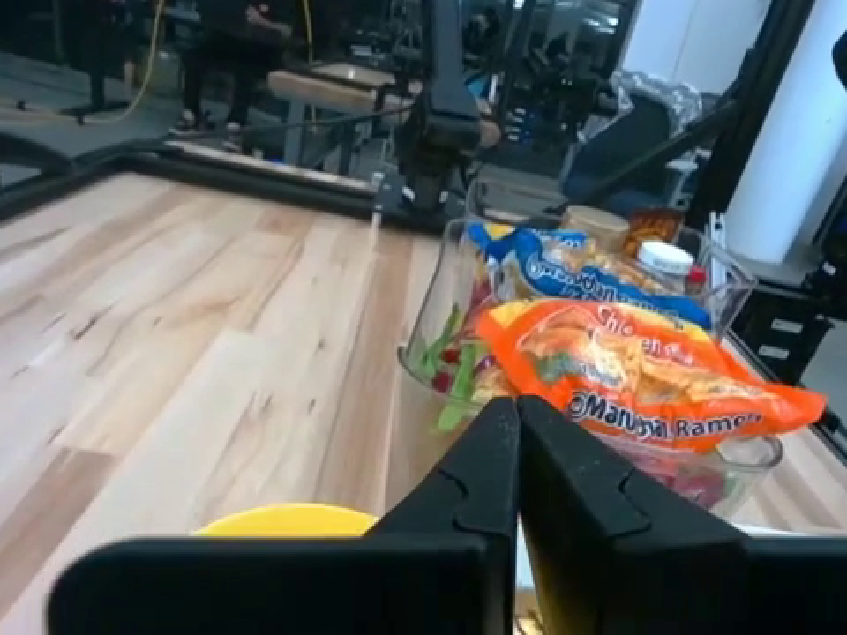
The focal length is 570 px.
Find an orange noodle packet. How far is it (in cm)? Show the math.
Pixel: (625, 364)
Opposite edges: (478, 334), (803, 425)
Apparent size = √((803 − 478)² + (425 − 334)²) = 337 px
Actual size ≈ 16.2 cm
Distance = focal length × actual size / apparent size = 570 × 16.2 / 337 = 27.4 cm
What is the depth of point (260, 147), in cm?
256.2
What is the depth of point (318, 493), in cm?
31.6
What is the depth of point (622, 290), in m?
0.337
